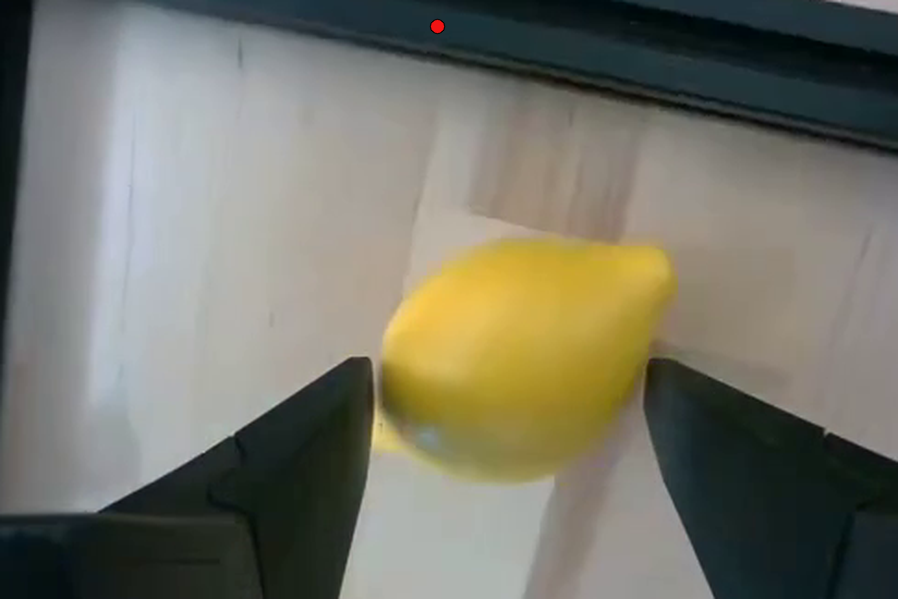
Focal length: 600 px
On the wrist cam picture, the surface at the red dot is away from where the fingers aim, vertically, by 6.1 centimeters up.
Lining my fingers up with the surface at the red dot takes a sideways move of 1.7 centimeters left.
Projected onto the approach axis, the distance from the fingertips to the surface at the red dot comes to 2.6 centimeters.
